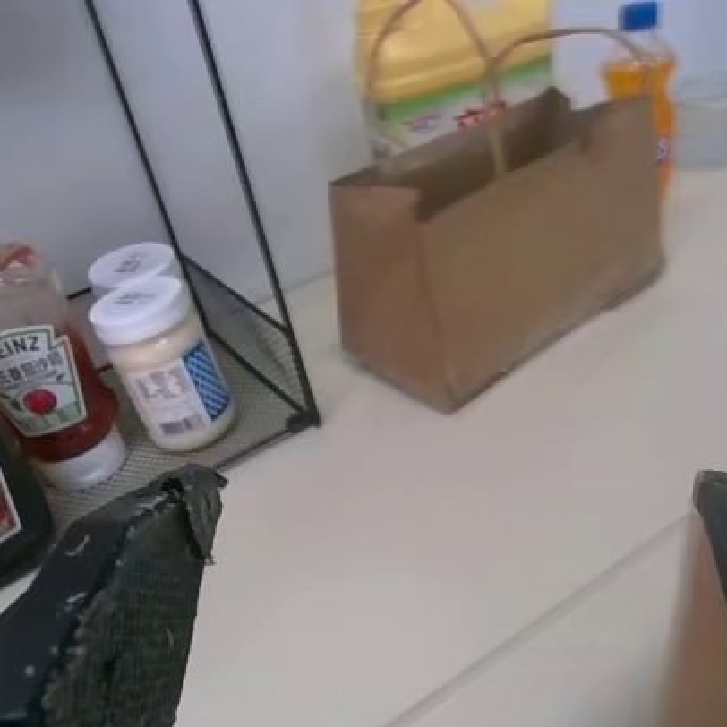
From the lens, the bag located at column 457, row 285 is about 39.7 cm away.
The overall length of the bag located at column 457, row 285 works out to 23.0 cm.
From the image, the width of the bag located at column 457, row 285 is estimated at 14.7 cm.
